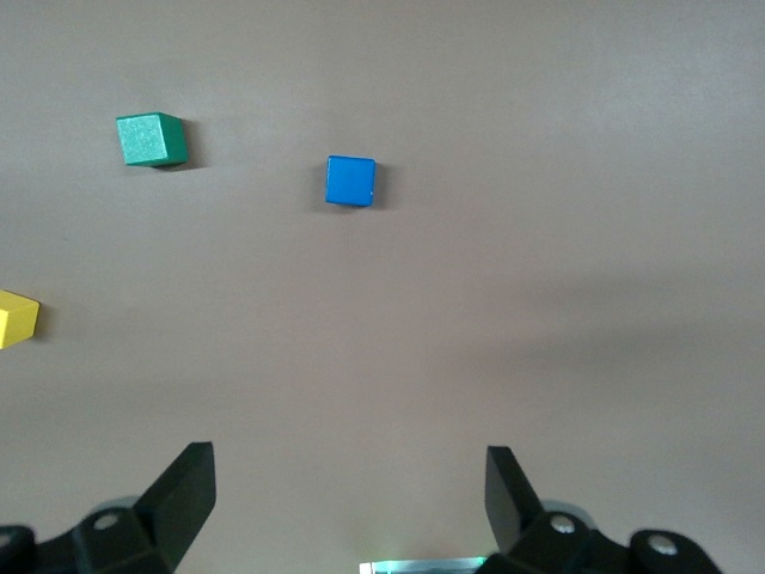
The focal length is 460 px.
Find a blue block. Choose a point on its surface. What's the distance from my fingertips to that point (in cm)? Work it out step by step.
Where the fingertips would meet: pixel (355, 457), depth ≈ 16.4 cm
Blue block: pixel (352, 181), depth ≈ 48.7 cm
Forward = object depth − fingertip depth = 48.7 − 16.4 = 32.3 cm
Right of the fingertips ≈ -2.5 cm
Down from the fingertips ≈ -17.3 cm
Distance = √(forward² + right² + down²) = √(32.3² + (-2.5)² + (-17.3)²) = 36.7 cm
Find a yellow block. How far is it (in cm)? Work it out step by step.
Pixel: (17, 318)
Opposite edges: (20, 294), (20, 342)
Span in the image = 342 − 294 = 48 px
Real span ≈ 5.9 cm
Distance = focal length × real span ÷ span in the image = 460 × 5.9 ÷ 48 = 56.5 cm
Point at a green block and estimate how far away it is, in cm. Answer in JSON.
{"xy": [151, 138], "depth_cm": 48.8}
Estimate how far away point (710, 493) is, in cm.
62.0
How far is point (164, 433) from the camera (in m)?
0.614
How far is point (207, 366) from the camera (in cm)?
59.2
